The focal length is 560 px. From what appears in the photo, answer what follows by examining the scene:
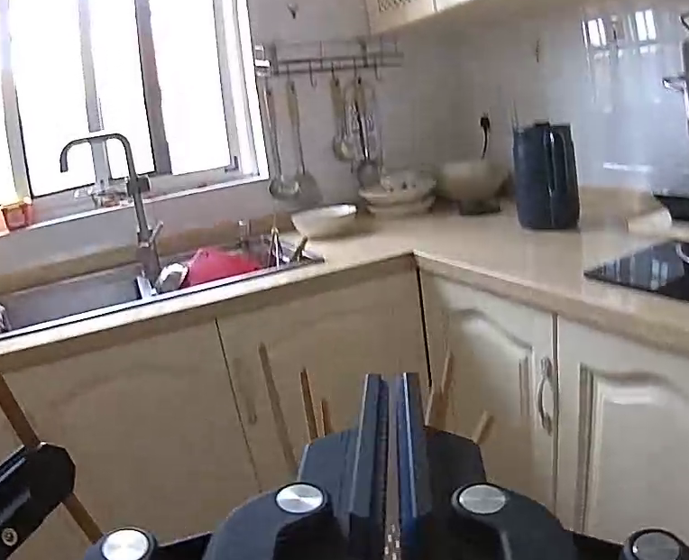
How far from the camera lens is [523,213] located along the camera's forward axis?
120.5cm

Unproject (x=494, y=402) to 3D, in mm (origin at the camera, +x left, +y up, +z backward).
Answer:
(-290, -242, -1044)

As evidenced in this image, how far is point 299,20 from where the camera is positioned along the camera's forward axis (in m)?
1.55

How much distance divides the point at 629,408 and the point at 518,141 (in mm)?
668

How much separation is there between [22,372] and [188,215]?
74.6 centimetres

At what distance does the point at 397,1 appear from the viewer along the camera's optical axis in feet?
4.81

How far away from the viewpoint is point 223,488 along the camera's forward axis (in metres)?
1.10

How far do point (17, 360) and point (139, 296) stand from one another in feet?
1.48

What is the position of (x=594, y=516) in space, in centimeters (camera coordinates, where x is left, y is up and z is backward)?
(-42.1, -41.5, -83.0)

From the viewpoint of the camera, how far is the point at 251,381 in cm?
108.1

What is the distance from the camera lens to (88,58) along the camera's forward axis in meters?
1.42

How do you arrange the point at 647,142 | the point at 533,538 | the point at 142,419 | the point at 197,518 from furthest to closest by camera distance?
the point at 647,142 → the point at 197,518 → the point at 142,419 → the point at 533,538

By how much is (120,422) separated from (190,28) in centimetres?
116.5

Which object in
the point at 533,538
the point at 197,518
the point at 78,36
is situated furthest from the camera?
the point at 78,36

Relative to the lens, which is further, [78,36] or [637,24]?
[78,36]

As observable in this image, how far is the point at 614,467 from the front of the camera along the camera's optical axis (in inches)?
30.25

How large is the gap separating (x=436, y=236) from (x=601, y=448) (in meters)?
0.65

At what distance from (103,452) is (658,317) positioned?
38.63 inches

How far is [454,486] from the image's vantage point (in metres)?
0.09

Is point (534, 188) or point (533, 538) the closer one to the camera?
point (533, 538)

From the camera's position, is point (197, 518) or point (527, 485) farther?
point (197, 518)

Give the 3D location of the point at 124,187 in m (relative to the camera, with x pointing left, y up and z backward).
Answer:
(0.621, 0.252, -1.461)

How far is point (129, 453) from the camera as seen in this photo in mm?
1000
